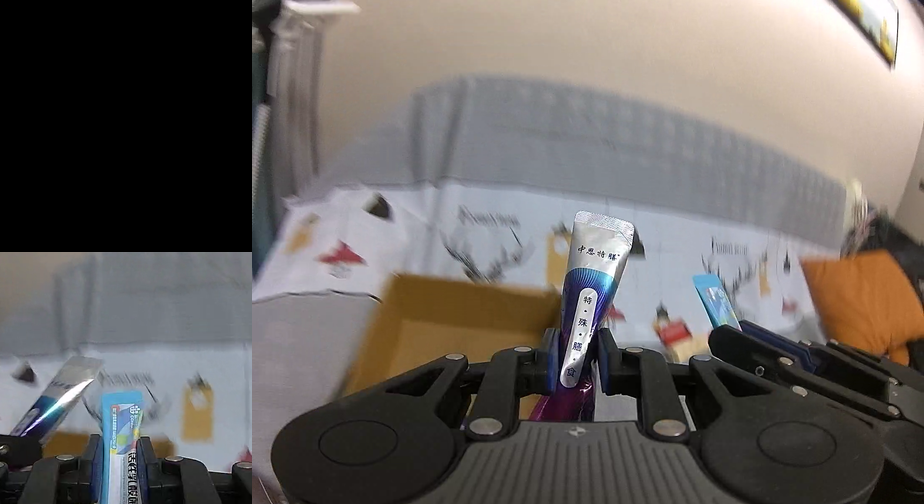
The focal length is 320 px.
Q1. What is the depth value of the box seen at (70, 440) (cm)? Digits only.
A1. 56.3

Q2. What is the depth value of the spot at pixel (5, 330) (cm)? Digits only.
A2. 81.4

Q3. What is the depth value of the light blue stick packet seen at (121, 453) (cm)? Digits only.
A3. 13.4

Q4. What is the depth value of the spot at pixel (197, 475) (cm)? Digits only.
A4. 8.8

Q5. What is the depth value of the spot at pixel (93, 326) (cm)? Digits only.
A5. 75.3

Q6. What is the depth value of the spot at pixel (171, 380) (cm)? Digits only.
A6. 67.1

